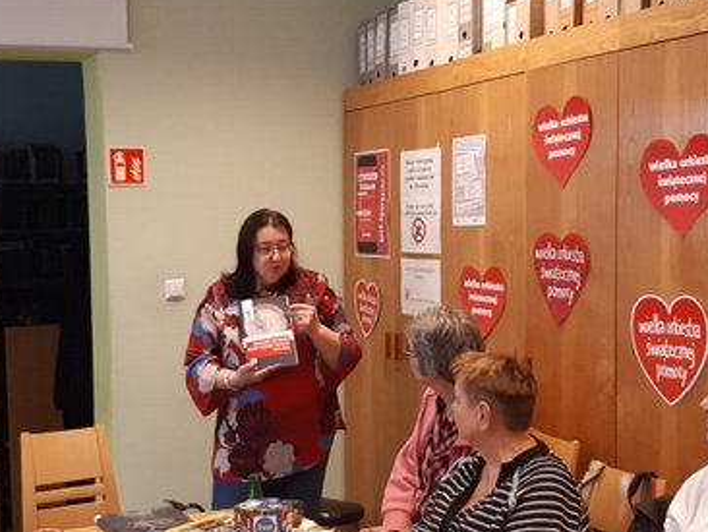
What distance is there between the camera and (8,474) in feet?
20.1

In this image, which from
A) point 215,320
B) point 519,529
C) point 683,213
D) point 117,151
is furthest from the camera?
point 117,151

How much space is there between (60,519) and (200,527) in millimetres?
756

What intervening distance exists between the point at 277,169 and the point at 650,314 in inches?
81.6

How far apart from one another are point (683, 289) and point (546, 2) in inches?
43.9

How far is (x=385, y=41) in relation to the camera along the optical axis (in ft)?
15.3

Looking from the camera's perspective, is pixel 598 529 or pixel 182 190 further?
pixel 182 190

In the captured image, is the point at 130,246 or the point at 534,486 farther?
the point at 130,246

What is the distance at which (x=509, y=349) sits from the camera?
12.7ft

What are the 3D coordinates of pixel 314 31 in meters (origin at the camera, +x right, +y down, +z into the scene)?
(-0.18, -1.04, 4.91)

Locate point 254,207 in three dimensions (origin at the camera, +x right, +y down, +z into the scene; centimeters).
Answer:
(-44, -25, 480)

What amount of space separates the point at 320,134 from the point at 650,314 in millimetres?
2094

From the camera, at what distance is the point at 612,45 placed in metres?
3.32

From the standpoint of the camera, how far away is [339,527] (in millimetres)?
3759

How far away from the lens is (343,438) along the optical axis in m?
5.05

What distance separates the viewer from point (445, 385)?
3.27 metres

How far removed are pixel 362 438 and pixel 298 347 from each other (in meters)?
1.20

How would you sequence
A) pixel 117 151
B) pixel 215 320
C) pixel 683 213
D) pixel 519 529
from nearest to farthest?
pixel 519 529
pixel 683 213
pixel 215 320
pixel 117 151

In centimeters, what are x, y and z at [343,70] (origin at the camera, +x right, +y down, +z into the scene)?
(-5, -88, 498)

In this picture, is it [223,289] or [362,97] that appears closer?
[223,289]

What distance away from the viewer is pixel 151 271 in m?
4.60

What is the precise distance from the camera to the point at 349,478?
4988mm

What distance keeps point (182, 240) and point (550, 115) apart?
1.77 metres
